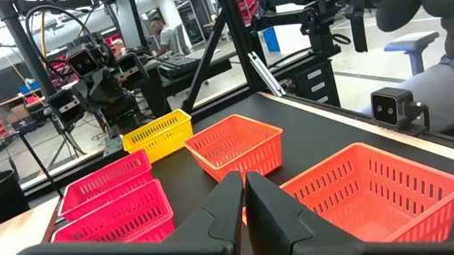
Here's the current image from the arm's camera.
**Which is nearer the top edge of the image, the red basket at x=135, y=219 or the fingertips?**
The fingertips

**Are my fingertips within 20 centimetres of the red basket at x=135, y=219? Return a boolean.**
False

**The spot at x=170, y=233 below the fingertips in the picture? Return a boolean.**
True

